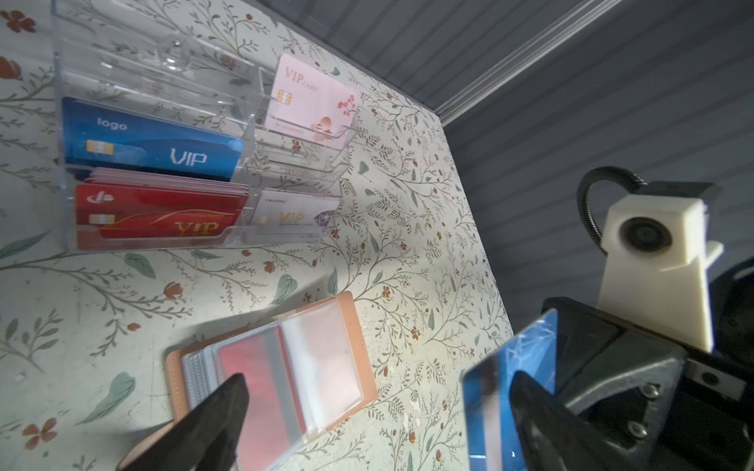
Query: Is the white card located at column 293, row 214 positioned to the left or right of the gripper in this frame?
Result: left
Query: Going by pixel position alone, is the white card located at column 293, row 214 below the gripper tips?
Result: no
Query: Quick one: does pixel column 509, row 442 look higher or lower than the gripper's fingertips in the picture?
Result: lower
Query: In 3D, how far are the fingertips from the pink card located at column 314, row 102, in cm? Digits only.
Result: 22.9
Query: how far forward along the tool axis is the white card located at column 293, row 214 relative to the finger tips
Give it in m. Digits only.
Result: 0.182
